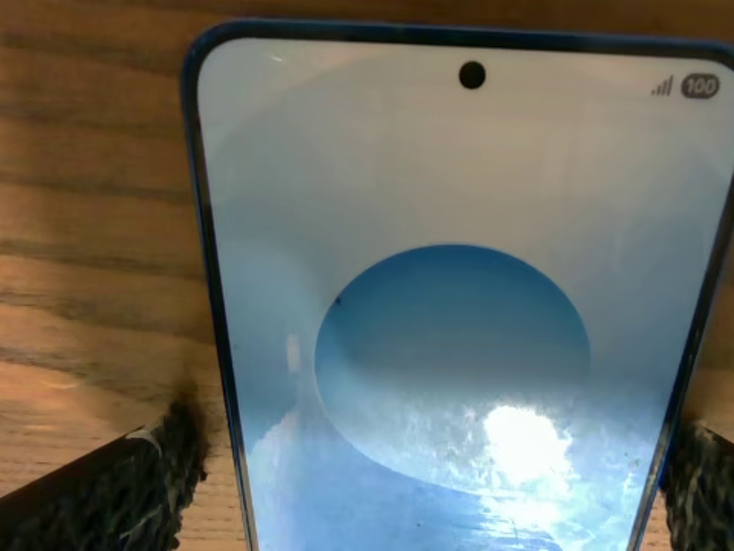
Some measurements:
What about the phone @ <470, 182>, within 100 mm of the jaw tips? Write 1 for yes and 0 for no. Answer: 1
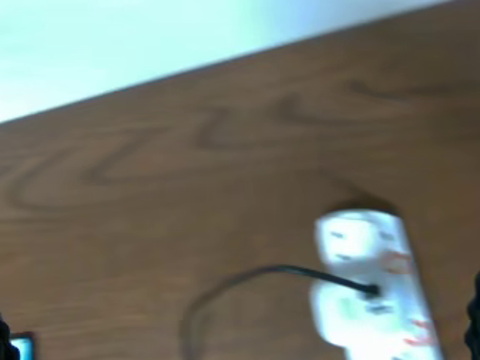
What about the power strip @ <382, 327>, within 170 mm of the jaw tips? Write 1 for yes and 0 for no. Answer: 0
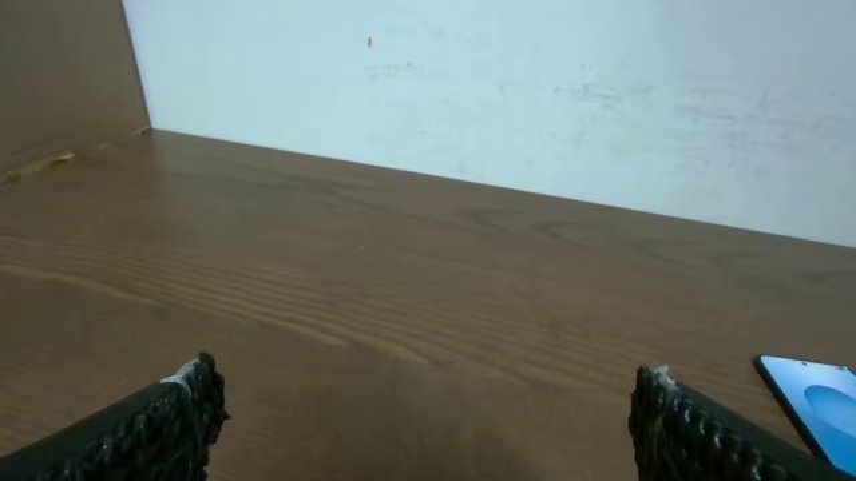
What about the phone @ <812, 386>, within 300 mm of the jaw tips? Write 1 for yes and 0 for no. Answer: 0
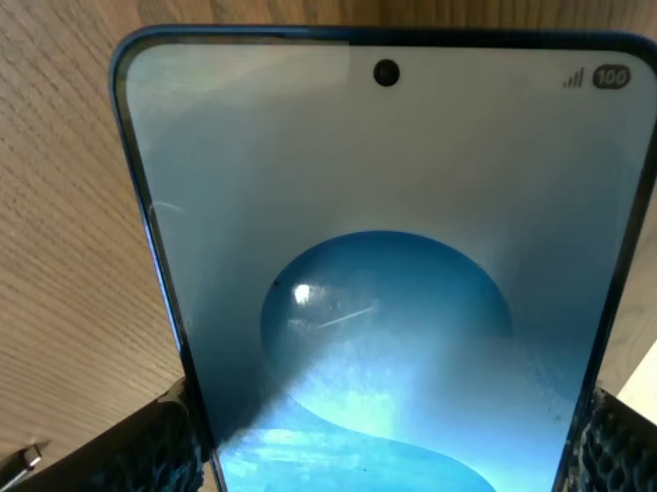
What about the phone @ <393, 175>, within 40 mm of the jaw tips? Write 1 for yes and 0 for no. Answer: 0
